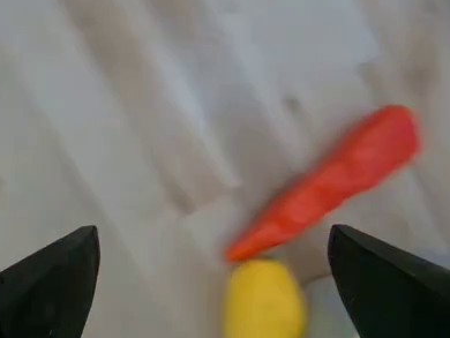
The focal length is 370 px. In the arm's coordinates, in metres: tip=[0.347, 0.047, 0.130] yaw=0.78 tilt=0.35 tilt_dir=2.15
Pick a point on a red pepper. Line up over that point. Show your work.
Red pepper: pixel (327, 195)
Where the gripper would land: (180, 206)
Gap right in the image ≈ 0.087 m
Gap up in the image ≈ 0.008 m
Image right, in the arm's axes = (cos(yaw), sin(yaw)) = (cos(0.78), sin(0.78)) = (0.711, 0.703)
Image up, in the arm's axes = (-sin(yaw), cos(yaw)) = (-0.703, 0.711)
Move = gap right * image right + gap up * image up = 0.087 * (0.711, 0.703) + 0.008 * (-0.703, 0.711) = (0.056, 0.067) m
Goal = tip + move = (0.347, 0.047) + (0.056, 0.067) = (0.403, 0.114) m
Length of the move = sqrt(0.056^2 + 0.067^2) = 0.087 m
Lined up already (within 0.02 m)? 0.087 >= 0.02, so no
